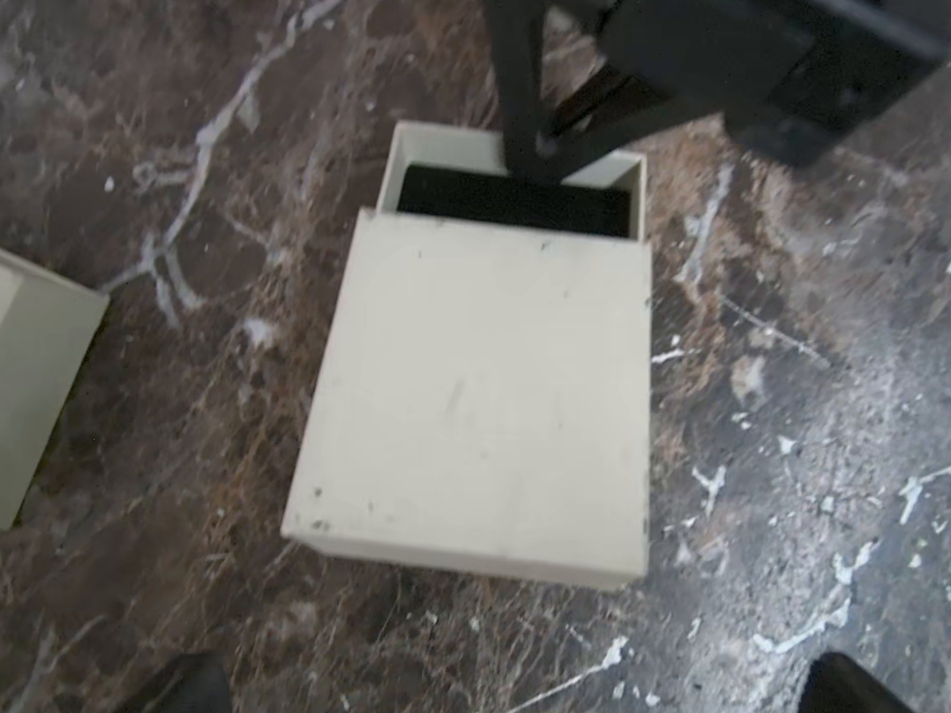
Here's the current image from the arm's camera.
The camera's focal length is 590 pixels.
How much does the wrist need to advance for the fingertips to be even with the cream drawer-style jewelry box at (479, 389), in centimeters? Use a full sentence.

Looking down the gripper's axis, the fingertips are behind the cream drawer-style jewelry box at (479, 389) by 5.7 cm.

